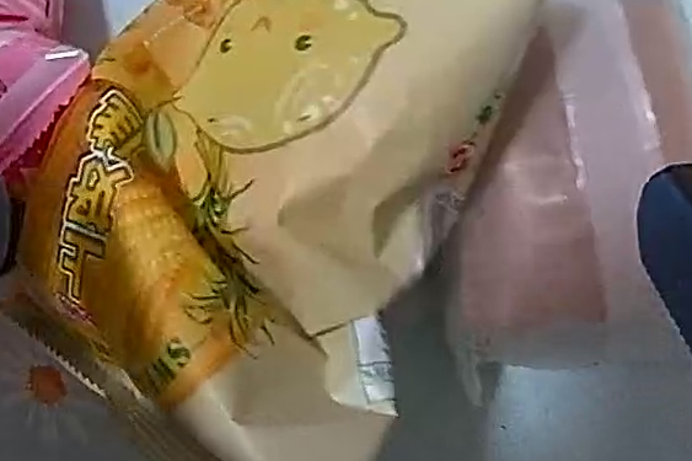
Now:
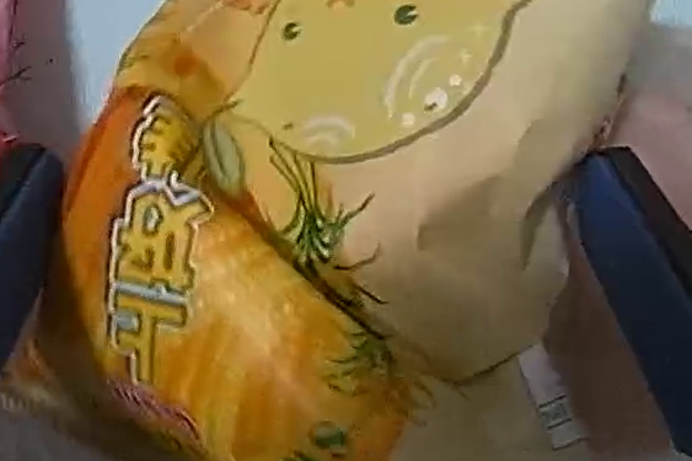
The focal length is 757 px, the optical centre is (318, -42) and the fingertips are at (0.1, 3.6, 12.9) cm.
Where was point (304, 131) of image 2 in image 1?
[220, 125]
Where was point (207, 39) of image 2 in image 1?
[164, 46]
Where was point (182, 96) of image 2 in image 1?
[134, 90]
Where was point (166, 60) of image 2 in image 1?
[128, 61]
